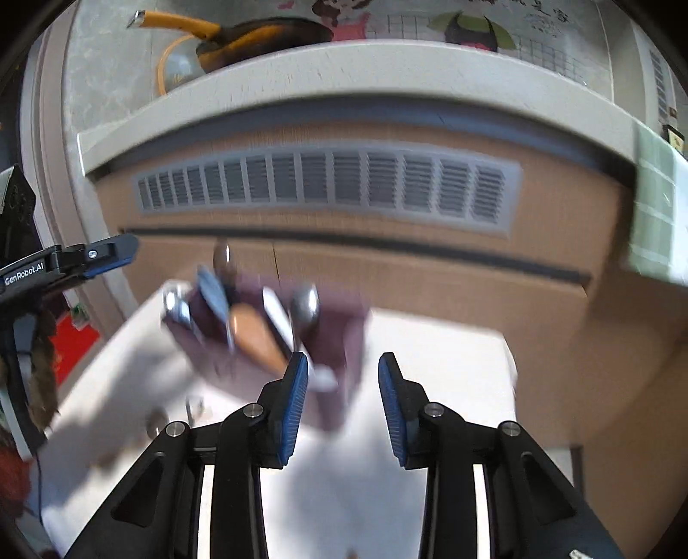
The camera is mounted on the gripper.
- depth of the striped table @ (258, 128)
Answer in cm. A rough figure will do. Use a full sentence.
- I don't see any striped table in this image.
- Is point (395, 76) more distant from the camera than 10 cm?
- Yes
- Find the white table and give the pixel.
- (434, 366)
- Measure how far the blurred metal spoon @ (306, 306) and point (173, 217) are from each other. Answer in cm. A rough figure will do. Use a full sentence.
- A string stretched from the blurred metal spoon @ (306, 306) to point (173, 217) would measure 32 cm.
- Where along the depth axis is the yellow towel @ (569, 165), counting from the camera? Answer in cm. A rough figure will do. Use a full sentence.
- I can't answer that: there isn't a yellow towel in the photo.
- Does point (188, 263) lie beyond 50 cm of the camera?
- No
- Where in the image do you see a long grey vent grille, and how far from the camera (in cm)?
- (326, 184), 27 cm
